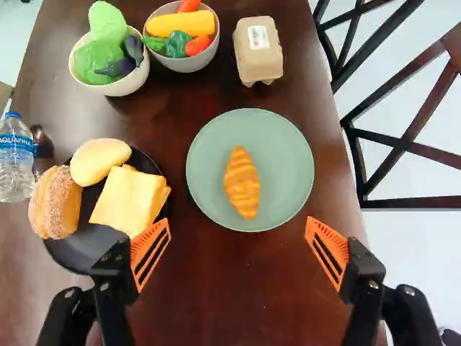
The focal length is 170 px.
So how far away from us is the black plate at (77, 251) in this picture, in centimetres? 32.6 centimetres
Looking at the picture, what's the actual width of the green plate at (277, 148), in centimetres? 25.4 centimetres
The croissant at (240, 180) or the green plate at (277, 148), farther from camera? the green plate
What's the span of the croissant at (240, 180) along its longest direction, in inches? 5.5 inches
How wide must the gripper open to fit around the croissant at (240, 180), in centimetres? 6.5 centimetres
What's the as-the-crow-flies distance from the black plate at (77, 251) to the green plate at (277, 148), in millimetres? 445 millimetres
